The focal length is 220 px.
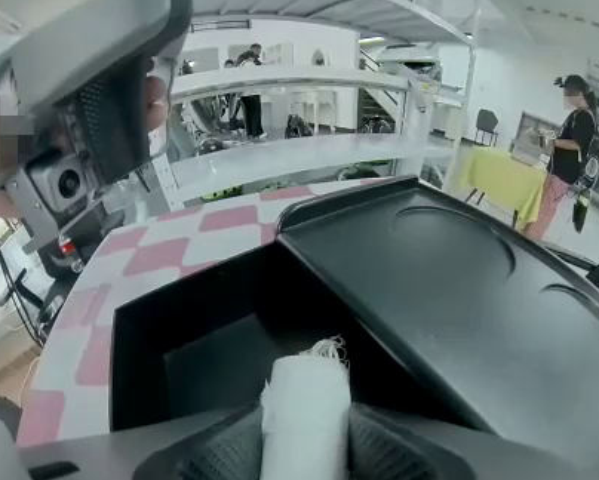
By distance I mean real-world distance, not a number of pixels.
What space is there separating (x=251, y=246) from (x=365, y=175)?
1.494m

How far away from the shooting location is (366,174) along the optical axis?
5.140ft

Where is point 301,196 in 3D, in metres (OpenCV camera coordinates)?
(0.003, -0.065, 0.337)

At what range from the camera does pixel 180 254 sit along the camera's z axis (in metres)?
0.236

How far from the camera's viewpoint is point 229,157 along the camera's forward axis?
43.65 inches

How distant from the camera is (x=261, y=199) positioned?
33.6 centimetres

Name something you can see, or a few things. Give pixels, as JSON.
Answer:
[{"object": "small white roll", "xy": [303, 424]}, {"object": "drawer", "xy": [197, 344]}]

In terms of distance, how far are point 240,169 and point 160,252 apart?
2.453 ft

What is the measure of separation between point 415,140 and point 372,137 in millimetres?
464

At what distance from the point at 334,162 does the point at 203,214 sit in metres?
0.853

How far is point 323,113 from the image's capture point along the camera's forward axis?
164.63 inches

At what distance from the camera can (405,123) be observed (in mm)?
1906

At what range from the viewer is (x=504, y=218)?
1.986 m

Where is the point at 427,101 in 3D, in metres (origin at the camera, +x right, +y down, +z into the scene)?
(0.702, -0.817, 1.128)

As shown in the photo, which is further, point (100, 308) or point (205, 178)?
point (205, 178)

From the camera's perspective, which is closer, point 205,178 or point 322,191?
point 322,191

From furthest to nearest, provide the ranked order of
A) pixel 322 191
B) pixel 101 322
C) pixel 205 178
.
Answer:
pixel 205 178 > pixel 322 191 > pixel 101 322

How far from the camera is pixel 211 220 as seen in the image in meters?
0.296
